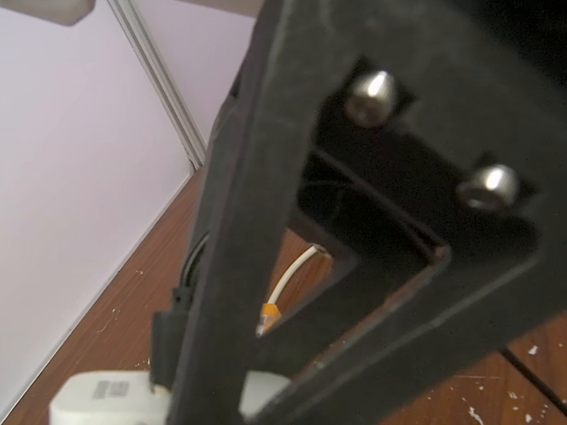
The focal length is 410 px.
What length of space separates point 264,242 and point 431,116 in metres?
0.027

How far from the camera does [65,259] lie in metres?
0.586

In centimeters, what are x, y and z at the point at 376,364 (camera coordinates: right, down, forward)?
(1.3, 2.1, 6.5)

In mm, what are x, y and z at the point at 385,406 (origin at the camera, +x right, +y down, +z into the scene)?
(14, 27, 66)

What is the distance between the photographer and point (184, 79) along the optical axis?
77.4cm

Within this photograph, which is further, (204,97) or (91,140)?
(204,97)

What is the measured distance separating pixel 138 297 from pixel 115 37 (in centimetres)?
44.6

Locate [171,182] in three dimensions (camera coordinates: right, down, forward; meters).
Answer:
(-0.226, -0.056, 0.805)

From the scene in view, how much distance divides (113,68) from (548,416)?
70.8cm

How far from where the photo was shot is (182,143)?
841 millimetres

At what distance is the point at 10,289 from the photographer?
50.4 centimetres

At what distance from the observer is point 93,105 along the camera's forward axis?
25.84 inches

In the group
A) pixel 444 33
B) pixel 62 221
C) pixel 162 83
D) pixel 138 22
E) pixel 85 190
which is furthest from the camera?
pixel 162 83

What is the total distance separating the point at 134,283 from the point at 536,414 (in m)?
0.476

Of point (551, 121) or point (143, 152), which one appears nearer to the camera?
point (551, 121)

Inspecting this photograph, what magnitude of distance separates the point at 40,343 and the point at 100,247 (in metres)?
0.175

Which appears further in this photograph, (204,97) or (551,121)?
(204,97)

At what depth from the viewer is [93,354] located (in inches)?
19.16

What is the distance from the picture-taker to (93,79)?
660 millimetres

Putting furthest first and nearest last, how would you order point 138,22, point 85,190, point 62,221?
point 138,22 > point 85,190 > point 62,221

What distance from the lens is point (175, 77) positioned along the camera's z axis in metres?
0.777

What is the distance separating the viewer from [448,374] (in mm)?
68

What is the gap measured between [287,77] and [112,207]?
683 mm
